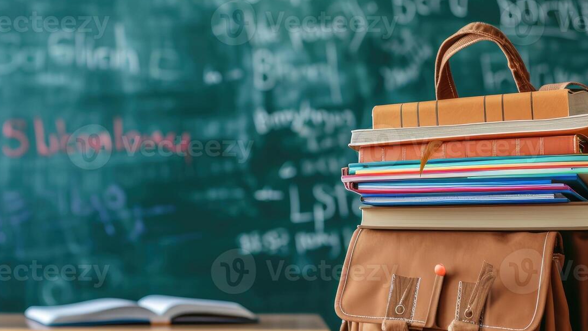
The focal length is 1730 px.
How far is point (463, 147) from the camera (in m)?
2.09
